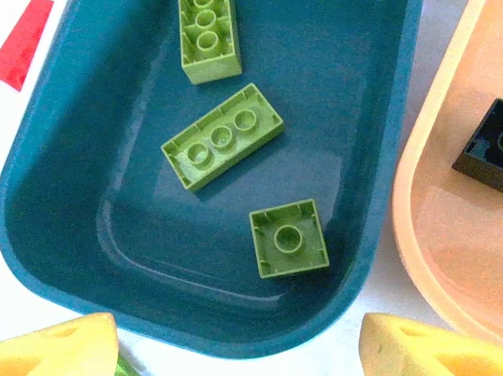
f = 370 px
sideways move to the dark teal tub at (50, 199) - left by 95 millimetres
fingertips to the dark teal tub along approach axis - 98 millimetres
